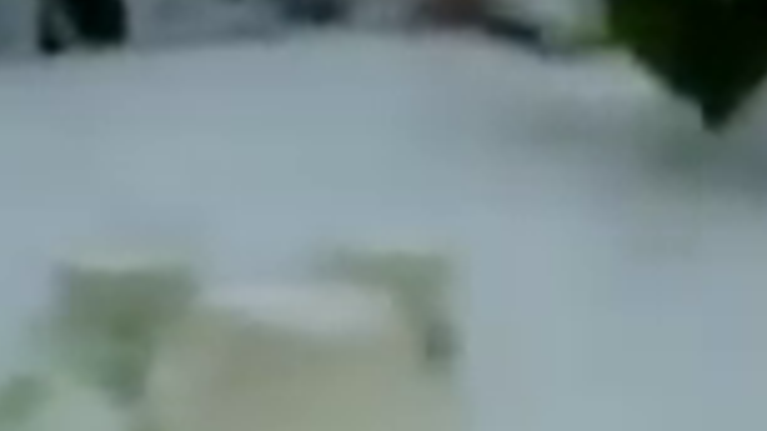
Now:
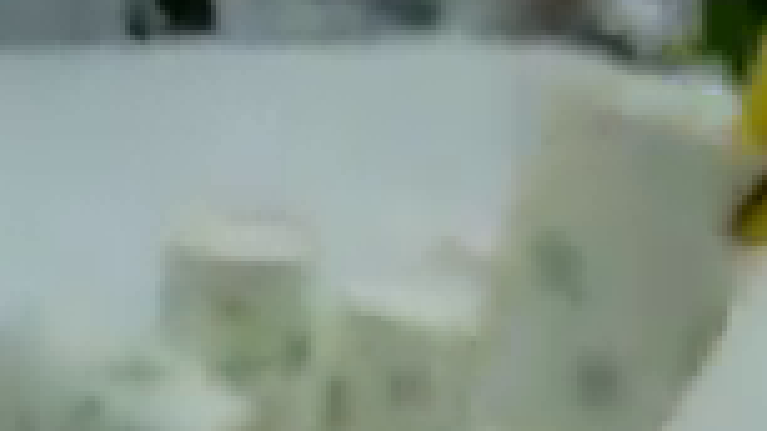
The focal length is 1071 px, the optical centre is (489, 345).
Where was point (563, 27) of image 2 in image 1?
[467, 17]
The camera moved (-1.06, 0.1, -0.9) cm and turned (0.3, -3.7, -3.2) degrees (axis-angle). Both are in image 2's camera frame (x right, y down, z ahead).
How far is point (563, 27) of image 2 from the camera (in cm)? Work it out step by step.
In image 1: (467, 17)
Lens distortion: too large to triangulate
Depth: about 150.5 cm
